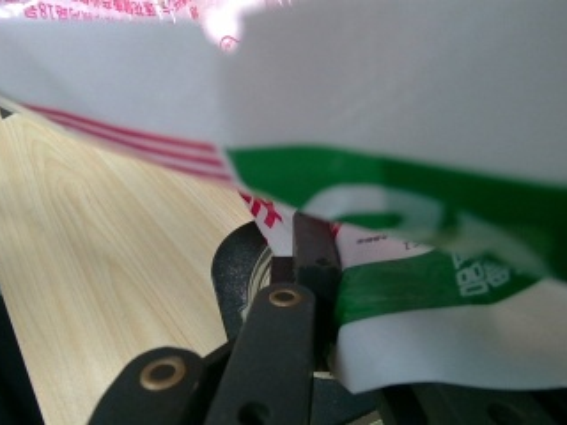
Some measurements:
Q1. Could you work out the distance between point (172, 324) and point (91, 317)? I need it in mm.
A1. 56 mm.

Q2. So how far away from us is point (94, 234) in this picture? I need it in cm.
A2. 27.7 cm.

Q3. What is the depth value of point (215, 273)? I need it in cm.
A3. 11.9 cm.

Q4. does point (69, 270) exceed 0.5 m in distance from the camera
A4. No.

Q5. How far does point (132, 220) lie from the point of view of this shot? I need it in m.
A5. 0.276 m.

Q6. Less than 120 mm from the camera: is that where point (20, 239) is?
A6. No.

